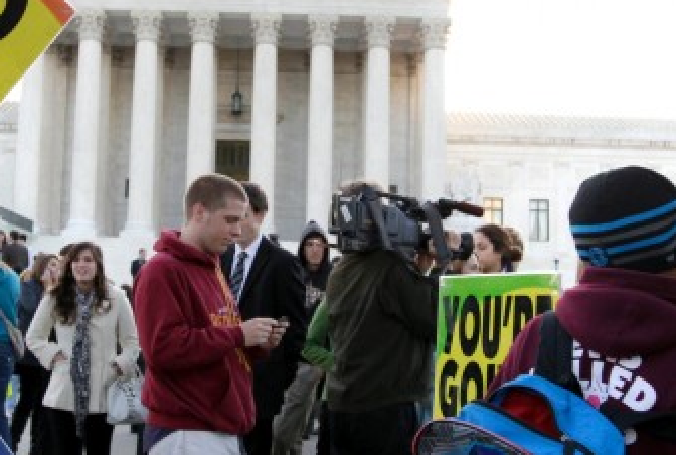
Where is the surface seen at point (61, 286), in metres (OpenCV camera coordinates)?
(-1.95, 0.42, 6.87)

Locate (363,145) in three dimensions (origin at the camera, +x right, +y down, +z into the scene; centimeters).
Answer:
(113, -369, 4424)

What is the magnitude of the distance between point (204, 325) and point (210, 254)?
313mm

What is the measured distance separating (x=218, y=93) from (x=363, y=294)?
139 ft

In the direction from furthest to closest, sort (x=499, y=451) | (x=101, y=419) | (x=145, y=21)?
(x=145, y=21) → (x=101, y=419) → (x=499, y=451)

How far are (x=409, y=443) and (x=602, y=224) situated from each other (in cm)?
262

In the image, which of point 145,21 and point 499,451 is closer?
point 499,451

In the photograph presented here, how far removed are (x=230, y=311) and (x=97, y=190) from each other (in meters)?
38.1

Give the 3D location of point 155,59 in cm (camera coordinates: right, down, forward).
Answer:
(-770, -709, 4113)

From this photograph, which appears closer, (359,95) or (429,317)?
(429,317)

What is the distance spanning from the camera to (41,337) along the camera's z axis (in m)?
6.97

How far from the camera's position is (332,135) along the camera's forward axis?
1743 inches

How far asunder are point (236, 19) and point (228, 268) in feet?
120

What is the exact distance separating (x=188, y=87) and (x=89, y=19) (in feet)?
21.1

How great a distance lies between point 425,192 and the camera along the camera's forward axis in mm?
41132

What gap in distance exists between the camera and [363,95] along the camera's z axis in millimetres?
45594

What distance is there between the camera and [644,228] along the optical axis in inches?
84.5

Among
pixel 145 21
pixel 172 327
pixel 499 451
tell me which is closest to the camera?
pixel 499 451

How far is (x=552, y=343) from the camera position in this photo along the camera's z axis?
2.22 meters

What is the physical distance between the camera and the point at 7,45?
2.94m

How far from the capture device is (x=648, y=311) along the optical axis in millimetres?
2065

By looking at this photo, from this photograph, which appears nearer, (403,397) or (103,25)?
(403,397)

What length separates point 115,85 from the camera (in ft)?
148
